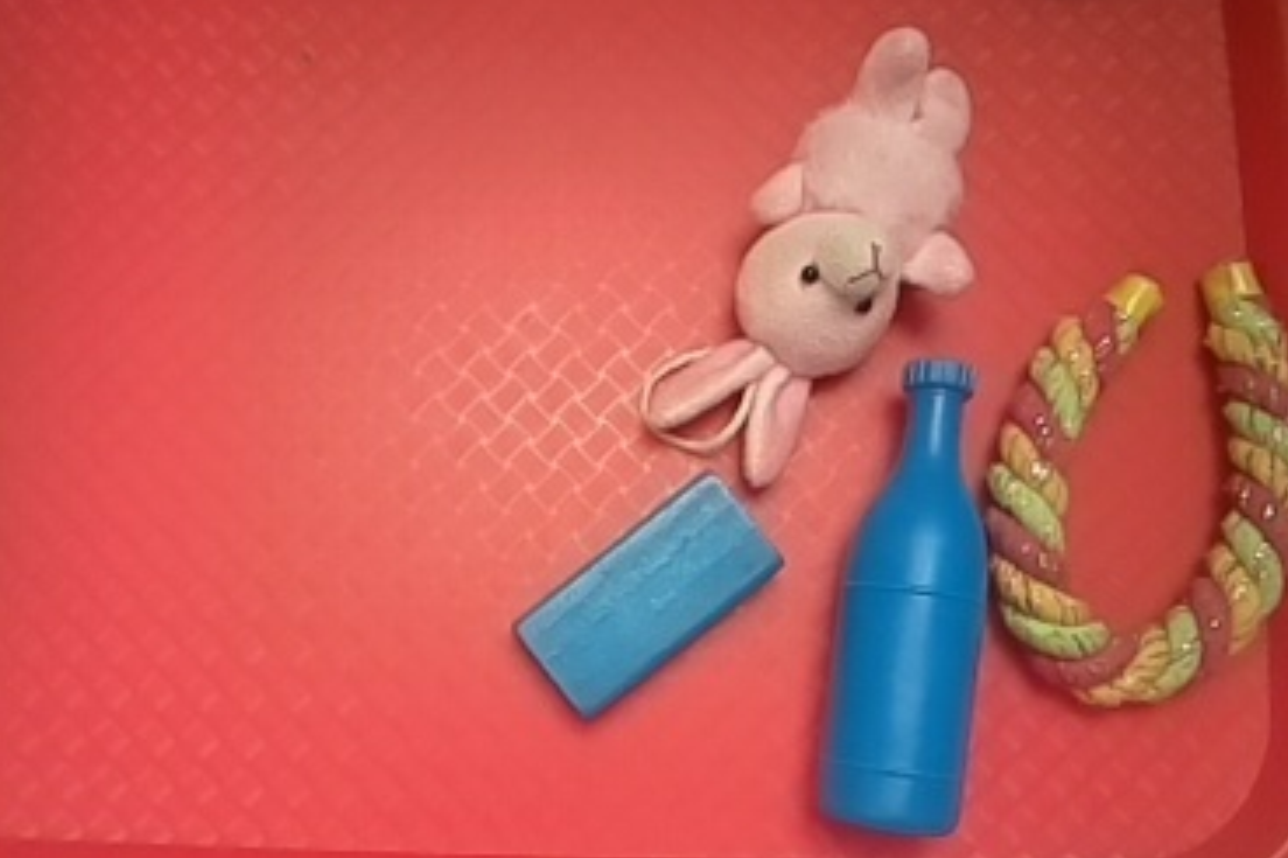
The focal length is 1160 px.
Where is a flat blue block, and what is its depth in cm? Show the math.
Pixel: (645, 597)
Edge pixels: (546, 680), (748, 516)
Size in pixels = sqrt((748 - 546)**2 + (680 - 516)**2) = 260 px
True size ~ 6.3 cm
Depth = focal length * true size / size in pixels = 1160 * 6.3 / 260 = 28.1 cm
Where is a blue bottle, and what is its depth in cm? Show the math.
Pixel: (908, 604)
Edge pixels: (884, 830), (946, 361)
Size in pixels = sqrt((946 - 884)**2 + (830 - 361)**2) = 473 px
True size ~ 11.1 cm
Depth = focal length * true size / size in pixels = 1160 * 11.1 / 473 = 27.2 cm
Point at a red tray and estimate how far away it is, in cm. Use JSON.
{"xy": [152, 432], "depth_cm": 30.3}
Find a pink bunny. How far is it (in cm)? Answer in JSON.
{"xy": [838, 257], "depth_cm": 27.1}
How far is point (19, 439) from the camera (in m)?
0.30
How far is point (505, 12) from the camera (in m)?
0.31
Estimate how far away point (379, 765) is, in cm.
29.2
